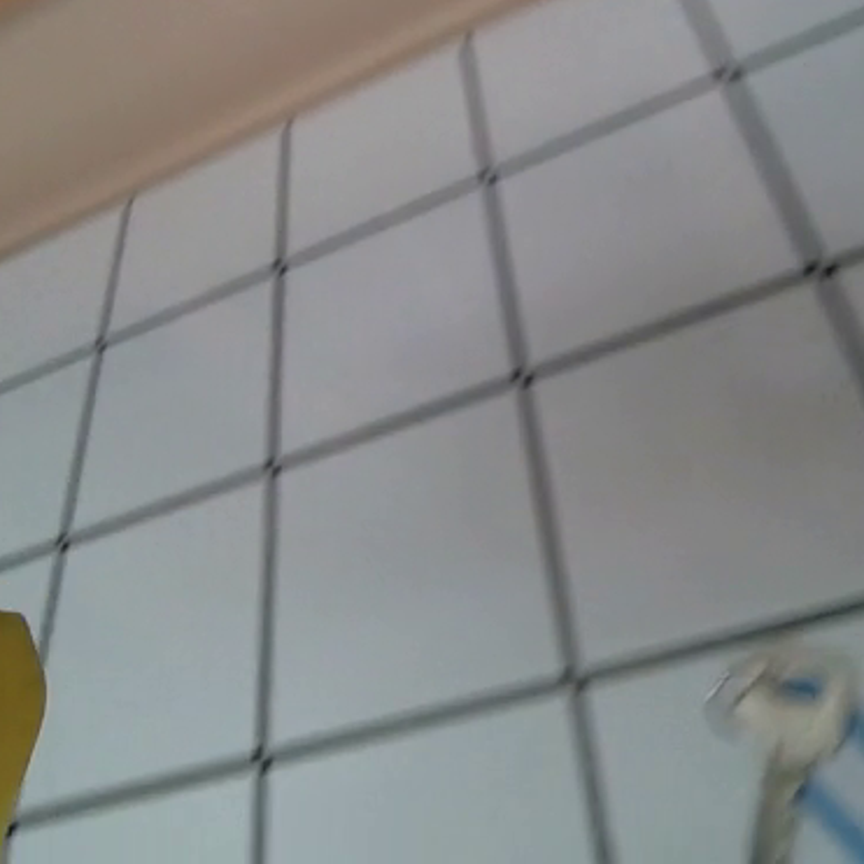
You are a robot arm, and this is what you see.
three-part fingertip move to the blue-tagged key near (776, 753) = Right: 7.0 cm; down: 11.5 cm; forward: 7.8 cm
